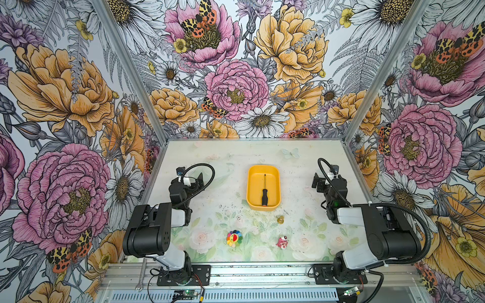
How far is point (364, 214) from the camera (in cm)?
51.7
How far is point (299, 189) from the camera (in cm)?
101.1
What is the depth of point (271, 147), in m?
1.22
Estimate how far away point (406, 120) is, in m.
0.82
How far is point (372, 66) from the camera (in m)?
0.92
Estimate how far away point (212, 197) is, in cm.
97.9
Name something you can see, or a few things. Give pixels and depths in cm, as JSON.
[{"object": "rainbow flower toy", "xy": [234, 238], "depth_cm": 83.5}, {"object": "pink strawberry bear toy", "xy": [282, 242], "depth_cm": 79.4}]
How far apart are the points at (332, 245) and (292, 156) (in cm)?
51.6
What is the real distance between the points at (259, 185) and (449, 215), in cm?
72.1
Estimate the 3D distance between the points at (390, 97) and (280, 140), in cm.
60.8
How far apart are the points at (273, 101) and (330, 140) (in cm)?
48.6
